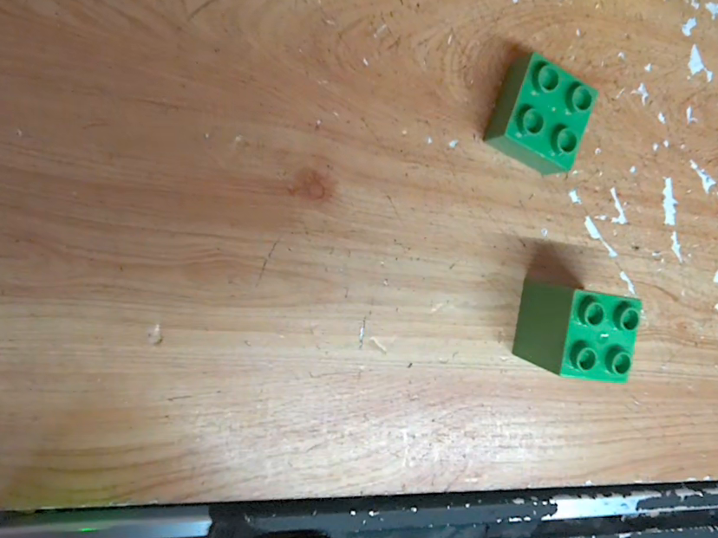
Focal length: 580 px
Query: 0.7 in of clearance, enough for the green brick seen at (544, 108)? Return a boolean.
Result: False
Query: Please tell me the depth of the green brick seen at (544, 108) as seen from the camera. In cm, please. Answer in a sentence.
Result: In this image, the depth of the green brick seen at (544, 108) is roughly 22 cm.
